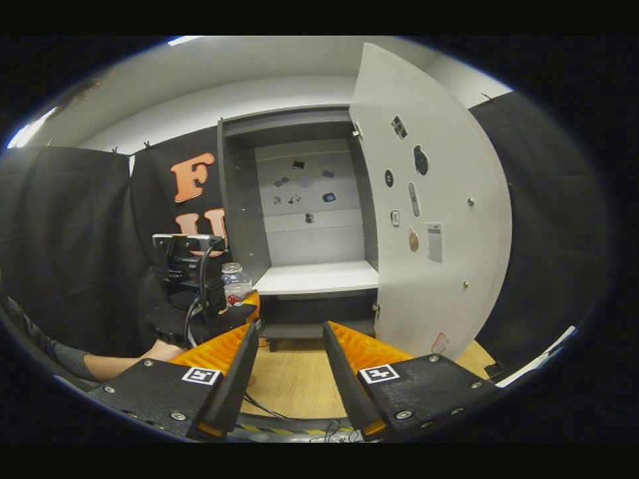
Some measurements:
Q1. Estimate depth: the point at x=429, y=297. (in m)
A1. Looks like 0.275 metres.

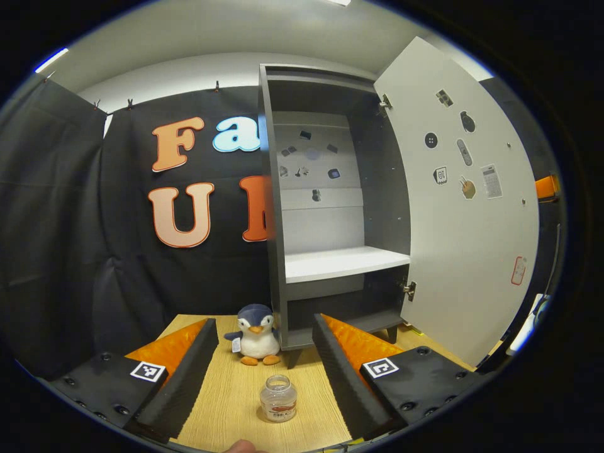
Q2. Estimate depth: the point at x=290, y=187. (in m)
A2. Looks like 0.691 metres.

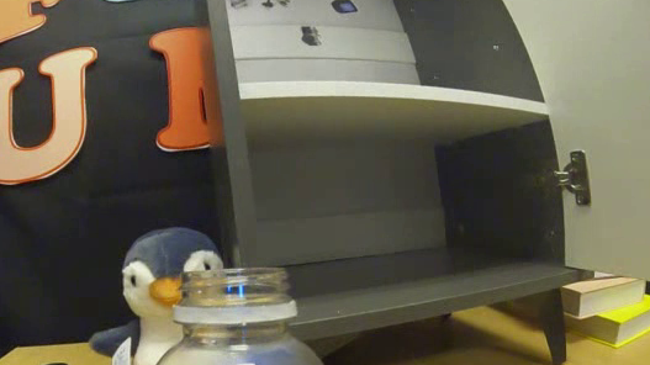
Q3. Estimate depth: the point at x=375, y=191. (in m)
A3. Looks like 0.589 metres.

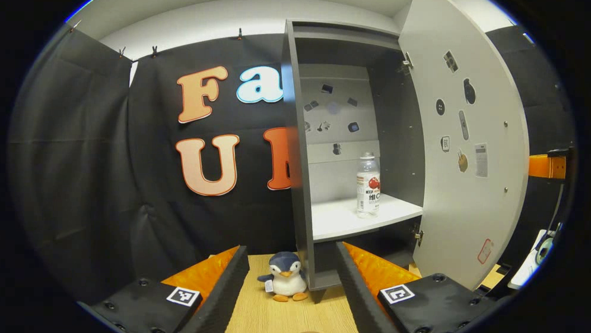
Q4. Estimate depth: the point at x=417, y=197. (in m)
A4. Looks like 0.499 metres.

